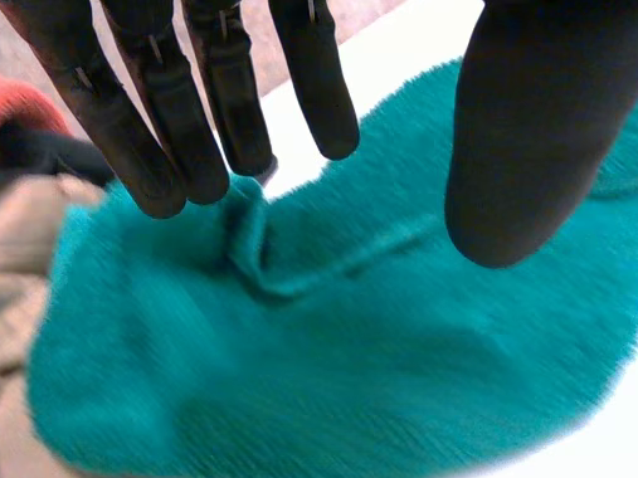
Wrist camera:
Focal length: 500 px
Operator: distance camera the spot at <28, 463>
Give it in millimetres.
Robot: I'd say 168 mm.
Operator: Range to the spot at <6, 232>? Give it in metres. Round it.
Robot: Looks like 0.21 m.
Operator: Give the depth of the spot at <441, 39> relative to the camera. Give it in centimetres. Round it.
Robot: 53 cm, roughly.
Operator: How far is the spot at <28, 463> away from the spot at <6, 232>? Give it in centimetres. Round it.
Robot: Looks like 10 cm.
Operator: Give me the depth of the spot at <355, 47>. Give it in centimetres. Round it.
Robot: The depth is 66 cm.
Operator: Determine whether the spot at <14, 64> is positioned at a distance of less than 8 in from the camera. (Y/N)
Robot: N
